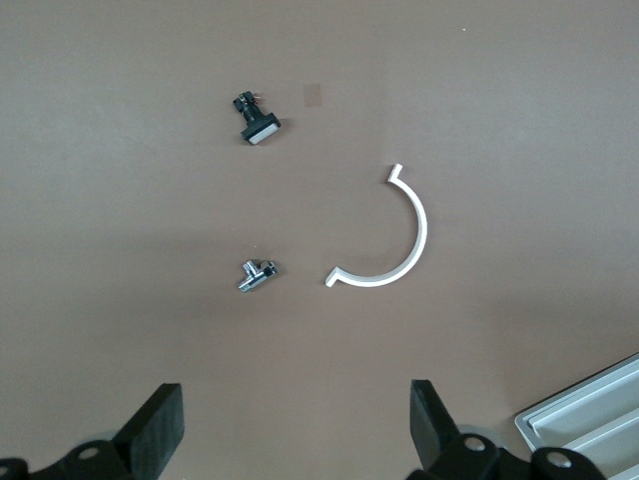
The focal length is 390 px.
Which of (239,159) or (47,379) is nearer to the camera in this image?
(239,159)

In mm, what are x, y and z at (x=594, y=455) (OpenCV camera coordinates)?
(355, 276, 502)

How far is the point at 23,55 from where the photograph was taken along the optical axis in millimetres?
517

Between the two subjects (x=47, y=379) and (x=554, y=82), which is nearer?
(x=554, y=82)

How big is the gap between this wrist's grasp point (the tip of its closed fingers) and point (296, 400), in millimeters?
471

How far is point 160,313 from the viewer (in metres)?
0.577

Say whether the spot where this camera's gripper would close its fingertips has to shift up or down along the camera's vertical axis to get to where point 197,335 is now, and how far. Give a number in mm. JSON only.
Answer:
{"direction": "down", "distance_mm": 75}

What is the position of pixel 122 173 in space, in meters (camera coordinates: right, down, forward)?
(-0.282, -0.100, 0.542)

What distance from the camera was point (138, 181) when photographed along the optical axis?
1.783 ft

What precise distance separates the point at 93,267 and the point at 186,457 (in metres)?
0.336

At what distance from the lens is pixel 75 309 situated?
1.901ft

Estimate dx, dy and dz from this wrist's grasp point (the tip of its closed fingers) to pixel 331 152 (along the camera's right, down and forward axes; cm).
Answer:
(2.3, -18.8, 36.6)

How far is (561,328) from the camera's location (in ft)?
1.862

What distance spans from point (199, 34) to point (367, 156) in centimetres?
27.5

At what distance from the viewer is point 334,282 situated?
0.562 meters

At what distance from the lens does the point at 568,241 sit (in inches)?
21.41

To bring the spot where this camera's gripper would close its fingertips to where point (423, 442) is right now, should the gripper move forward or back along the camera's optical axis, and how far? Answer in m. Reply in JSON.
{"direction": "back", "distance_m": 0.032}

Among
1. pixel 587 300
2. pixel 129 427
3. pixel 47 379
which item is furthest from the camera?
pixel 47 379

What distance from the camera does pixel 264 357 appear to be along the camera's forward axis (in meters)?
0.587

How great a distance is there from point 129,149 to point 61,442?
48.3 centimetres

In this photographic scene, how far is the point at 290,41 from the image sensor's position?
1.660ft

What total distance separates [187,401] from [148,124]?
1.371 ft

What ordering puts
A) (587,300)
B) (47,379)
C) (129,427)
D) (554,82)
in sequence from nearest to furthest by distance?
(129,427) → (554,82) → (587,300) → (47,379)

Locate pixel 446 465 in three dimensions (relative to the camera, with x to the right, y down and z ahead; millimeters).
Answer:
(31, 56, 96)

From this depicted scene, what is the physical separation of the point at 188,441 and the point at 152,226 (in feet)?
1.140

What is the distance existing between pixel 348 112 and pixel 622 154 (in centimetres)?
37.6
